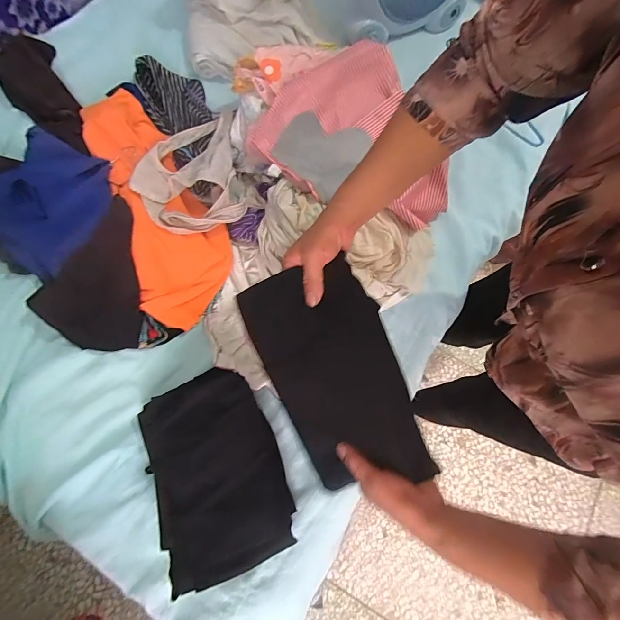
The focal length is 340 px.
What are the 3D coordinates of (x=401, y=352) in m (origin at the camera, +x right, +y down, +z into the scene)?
(0.183, 0.085, 0.678)

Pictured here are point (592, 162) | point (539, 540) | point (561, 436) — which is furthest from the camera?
point (561, 436)

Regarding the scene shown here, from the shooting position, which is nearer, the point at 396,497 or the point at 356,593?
the point at 396,497

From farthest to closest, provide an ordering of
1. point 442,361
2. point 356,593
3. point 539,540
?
point 442,361
point 356,593
point 539,540

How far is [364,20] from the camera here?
2.802ft

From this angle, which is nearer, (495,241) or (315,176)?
(315,176)

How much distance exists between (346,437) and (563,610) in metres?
0.240

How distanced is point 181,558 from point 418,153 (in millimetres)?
629

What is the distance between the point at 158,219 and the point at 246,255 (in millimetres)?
182

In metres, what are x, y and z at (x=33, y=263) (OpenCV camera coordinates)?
(-0.525, -0.088, 0.642)

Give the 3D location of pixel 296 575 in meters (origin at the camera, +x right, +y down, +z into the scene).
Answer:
(-0.022, 0.441, 0.561)

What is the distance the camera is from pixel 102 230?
0.595m

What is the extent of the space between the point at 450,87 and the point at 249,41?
0.695m

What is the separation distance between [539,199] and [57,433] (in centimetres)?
75.6

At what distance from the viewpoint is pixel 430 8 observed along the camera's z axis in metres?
0.893

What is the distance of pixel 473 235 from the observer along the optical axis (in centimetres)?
77.5

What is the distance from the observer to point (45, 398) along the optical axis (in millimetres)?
588

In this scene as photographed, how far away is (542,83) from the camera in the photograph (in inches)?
11.37

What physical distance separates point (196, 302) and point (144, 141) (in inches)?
13.58

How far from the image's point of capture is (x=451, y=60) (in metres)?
0.336

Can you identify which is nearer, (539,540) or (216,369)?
(539,540)

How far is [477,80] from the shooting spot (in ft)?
1.071

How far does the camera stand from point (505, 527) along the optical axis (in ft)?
1.056
